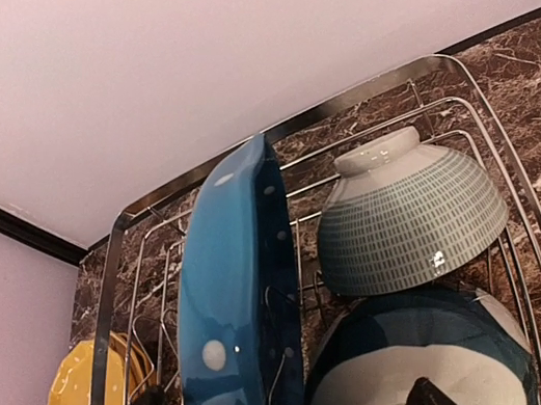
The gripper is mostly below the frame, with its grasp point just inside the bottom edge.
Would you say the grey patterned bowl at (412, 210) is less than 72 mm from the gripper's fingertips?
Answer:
Nope.
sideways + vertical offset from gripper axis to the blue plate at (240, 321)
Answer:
12 mm left and 28 mm up.
